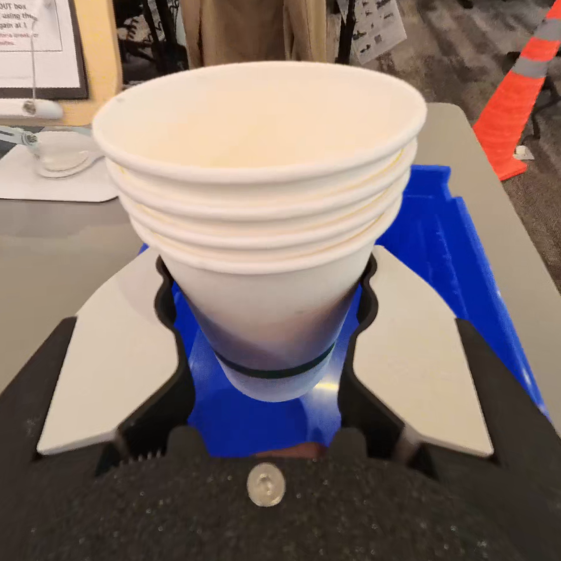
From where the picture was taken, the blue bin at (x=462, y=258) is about 0.207 meters away.
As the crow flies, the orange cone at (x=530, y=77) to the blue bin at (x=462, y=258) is 1.522 meters.
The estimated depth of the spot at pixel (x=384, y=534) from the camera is 0.046 meters.
